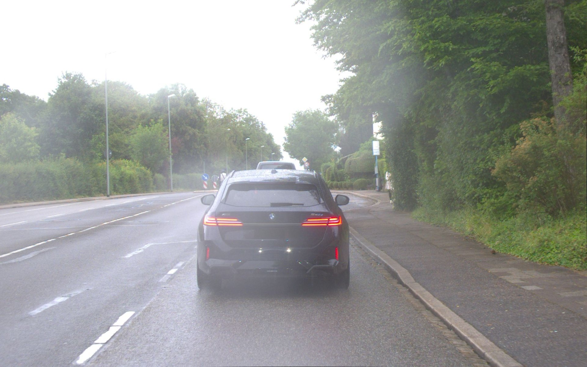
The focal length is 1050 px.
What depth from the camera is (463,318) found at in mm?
10680

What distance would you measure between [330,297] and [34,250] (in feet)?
31.3

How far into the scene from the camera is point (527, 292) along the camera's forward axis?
1216 cm

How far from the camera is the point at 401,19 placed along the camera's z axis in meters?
23.9

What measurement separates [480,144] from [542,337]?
1171 centimetres

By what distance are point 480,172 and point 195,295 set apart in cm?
989

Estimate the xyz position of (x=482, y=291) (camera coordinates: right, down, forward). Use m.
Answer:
(2.27, 1.32, 12.46)

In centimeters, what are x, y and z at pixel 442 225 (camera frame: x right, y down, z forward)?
(354, 106, 2455)

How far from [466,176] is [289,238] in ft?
33.1

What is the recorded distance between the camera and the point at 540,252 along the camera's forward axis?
49.6 ft

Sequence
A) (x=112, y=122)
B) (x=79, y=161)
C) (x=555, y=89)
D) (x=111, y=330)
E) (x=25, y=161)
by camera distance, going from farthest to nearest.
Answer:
(x=112, y=122) → (x=79, y=161) → (x=25, y=161) → (x=555, y=89) → (x=111, y=330)

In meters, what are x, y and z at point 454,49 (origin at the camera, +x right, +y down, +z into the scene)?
(2.94, -2.34, 18.91)

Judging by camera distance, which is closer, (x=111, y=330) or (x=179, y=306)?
(x=111, y=330)

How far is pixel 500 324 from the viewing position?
9846 mm

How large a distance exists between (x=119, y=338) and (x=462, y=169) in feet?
42.1

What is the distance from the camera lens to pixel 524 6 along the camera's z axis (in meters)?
19.3

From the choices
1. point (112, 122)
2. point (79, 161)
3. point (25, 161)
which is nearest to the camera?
point (25, 161)

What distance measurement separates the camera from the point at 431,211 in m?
28.7

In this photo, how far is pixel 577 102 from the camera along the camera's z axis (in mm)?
16157

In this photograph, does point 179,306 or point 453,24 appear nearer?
point 179,306

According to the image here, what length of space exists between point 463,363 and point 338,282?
375 centimetres

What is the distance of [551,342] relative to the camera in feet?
29.1

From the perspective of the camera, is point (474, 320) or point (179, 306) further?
point (179, 306)
